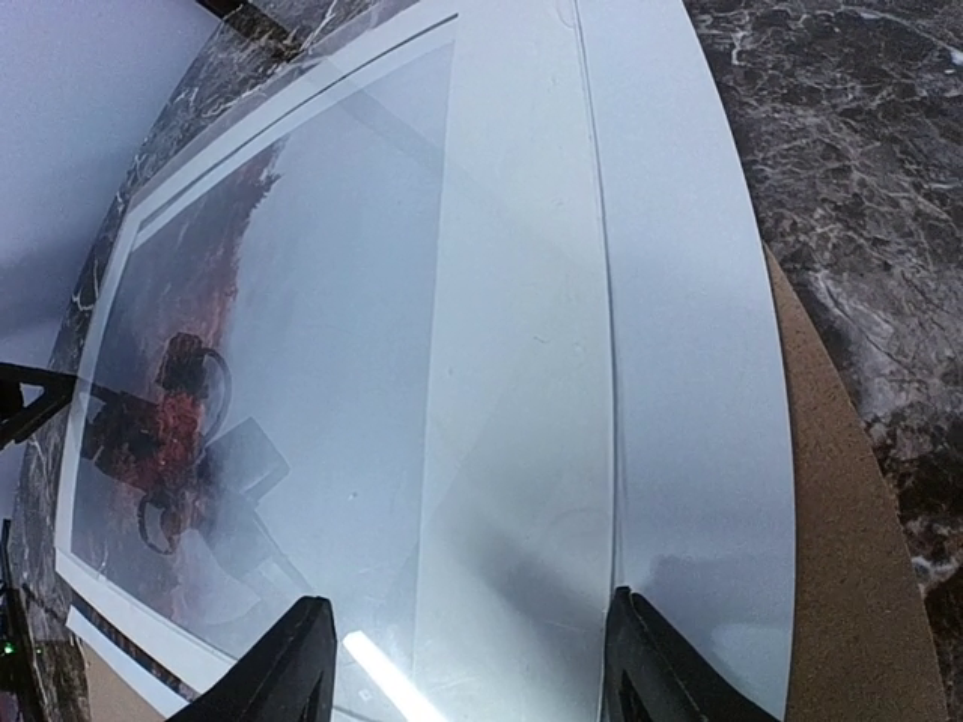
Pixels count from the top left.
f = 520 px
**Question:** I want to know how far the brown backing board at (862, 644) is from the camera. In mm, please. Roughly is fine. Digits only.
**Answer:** 68

